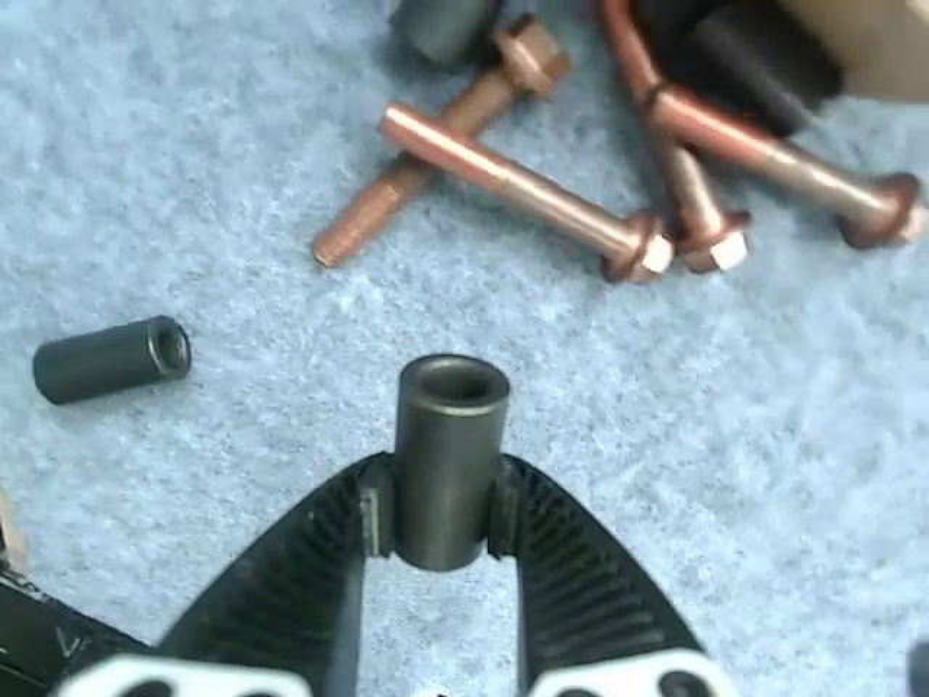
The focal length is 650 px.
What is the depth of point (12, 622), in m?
0.21
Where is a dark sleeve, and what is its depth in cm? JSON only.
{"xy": [452, 452], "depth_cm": 10.5}
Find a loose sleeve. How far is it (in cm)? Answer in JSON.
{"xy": [115, 359], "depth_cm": 16.4}
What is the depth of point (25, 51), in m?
0.15
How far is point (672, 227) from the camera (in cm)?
16.4
